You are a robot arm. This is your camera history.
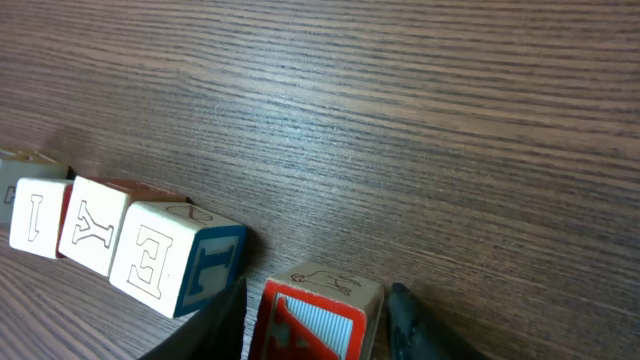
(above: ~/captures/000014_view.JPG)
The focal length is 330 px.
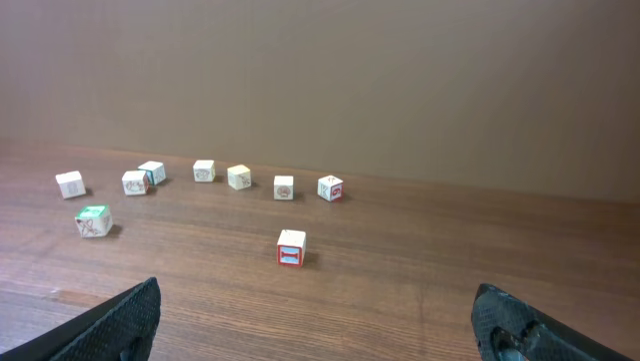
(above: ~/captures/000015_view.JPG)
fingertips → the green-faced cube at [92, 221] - 16.6 in
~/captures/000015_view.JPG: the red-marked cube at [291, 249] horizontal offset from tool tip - 1.2 in left
